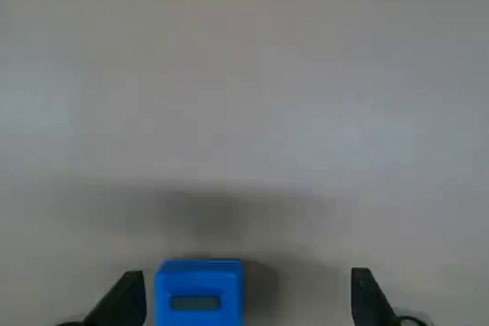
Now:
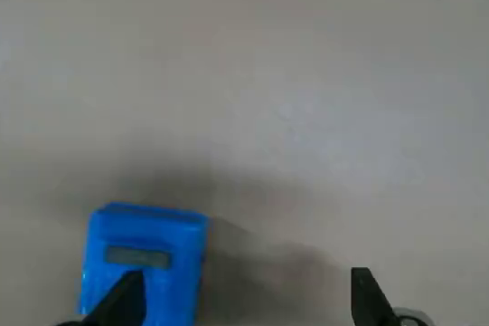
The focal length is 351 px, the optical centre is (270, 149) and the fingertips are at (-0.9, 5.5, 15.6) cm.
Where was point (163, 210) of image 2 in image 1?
[206, 261]
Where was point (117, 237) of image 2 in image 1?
[177, 289]
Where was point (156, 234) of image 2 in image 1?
[205, 283]
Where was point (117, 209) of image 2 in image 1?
[173, 267]
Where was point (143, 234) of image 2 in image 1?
[196, 285]
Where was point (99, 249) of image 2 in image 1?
[165, 301]
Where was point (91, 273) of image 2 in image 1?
[162, 322]
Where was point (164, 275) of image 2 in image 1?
[215, 314]
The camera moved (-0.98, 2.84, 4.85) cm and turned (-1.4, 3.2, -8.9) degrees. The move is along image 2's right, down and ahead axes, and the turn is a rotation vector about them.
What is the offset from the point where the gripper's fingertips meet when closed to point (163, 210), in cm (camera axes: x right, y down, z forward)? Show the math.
Match in image 1: (206, 261)
Lens distortion: small
Without the rotation = (206, 261) rotated by (1.4, -3.2, 8.9) degrees = (170, 240)
Disparity in y = 240 − 210 = 30 px
Pixels from centre = 240 − 149 = 91 px
Depth = (focal length × move down − pixels from centre × move ahead) ÷ disparity = (351 × 2.84 − 91 × 4.85) ÷ 30 = (996.84 − 441.35) ÷ 30 = 555.49 ÷ 30 = 18.5 cm
Right of the camera = (x − centre x) × depth ÷ focal length = (163 − 270) × 18.5 ÷ 351 = -5.6 cm
Down from the camera = (y − centre y) × depth ÷ focal length = (210 − 149) × 18.5 ÷ 351 = 3.2 cm
From the fingertips = (right, down, depth) − fingertips = (-5.6, 3.2, 18.5) − (-0.9, 5.5, 15.6) = (-4.7, -2.3, 2.9) cm
Between the fingers? no
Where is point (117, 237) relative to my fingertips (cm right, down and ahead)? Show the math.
Match in image 1: (177, 289)
Lens distortion: small
Without the rotation = (177, 289) rotated by (1.4, -3.2, 8.9) degrees = (136, 264)
Disparity in y = 264 − 237 = 27 px
Pixels from centre = 264 − 149 = 115 px
Depth = (focal length × move down − pixels from centre × move ahead) ÷ disparity = (351 × 2.84 − 115 × 4.85) ÷ 27 = (996.84 − 557.75) ÷ 27 = 439.09 ÷ 27 = 16.3 cm
Right of the camera = (x − centre x) × depth ÷ focal length = (117 − 270) × 16.3 ÷ 351 = -7.1 cm
Down from the camera = (y − centre y) × depth ÷ focal length = (237 − 149) × 16.3 ÷ 351 = 4.1 cm
From the fingertips = (right, down, depth) − fingertips = (-7.1, 4.1, 16.3) − (-0.9, 5.5, 15.6) = (-6.2, -1.4, 0.7) cm
Between the fingers? no
